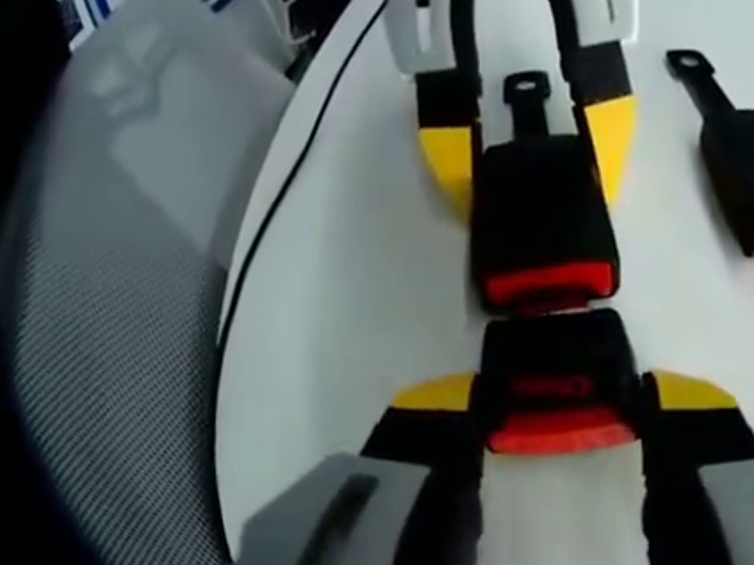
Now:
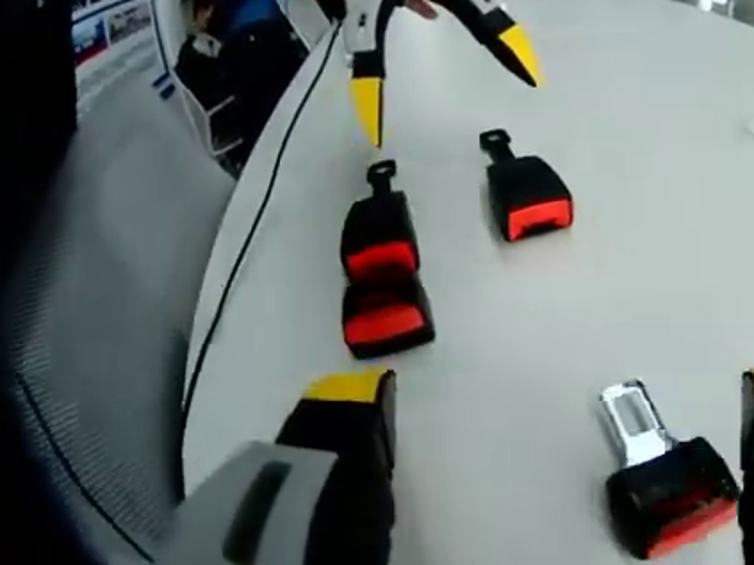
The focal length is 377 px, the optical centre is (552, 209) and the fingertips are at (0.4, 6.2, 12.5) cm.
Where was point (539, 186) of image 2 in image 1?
out of view
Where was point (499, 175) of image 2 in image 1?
[726, 135]
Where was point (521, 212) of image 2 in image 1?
out of view
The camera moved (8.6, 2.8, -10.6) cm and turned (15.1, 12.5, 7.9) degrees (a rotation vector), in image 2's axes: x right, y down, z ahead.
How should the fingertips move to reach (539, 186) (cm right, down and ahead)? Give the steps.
Same point in image 1: out of view, so can't triangulate
Depth by eye: about 26.3 cm
Right of the camera = (x - centre x) * depth / focal length = (539 - 552) * 26.3 / 377 = -0.9 cm
Down from the camera = (y - centre y) * depth / focal length = (186 - 209) * 26.3 / 377 = -1.6 cm
From the fingertips = (right, down, depth) - fingertips = (-0.9, -1.6, 26.3) - (0.4, 6.2, 12.5) = (-1.3, -7.8, 13.8) cm
Is that point where the fingertips would close? no
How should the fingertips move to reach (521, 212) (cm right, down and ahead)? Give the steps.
Same point in image 1: out of view, so can't triangulate
Depth by eye: about 25.0 cm
Right of the camera = (x - centre x) * depth / focal length = (521 - 552) * 25.0 / 377 = -2.1 cm
Down from the camera = (y - centre y) * depth / focal length = (212 - 209) * 25.0 / 377 = 0.2 cm
From the fingertips = (right, down, depth) - fingertips = (-2.1, 0.2, 25.0) - (0.4, 6.2, 12.5) = (-2.5, -6.0, 12.5) cm
Is that point where the fingertips would close? no
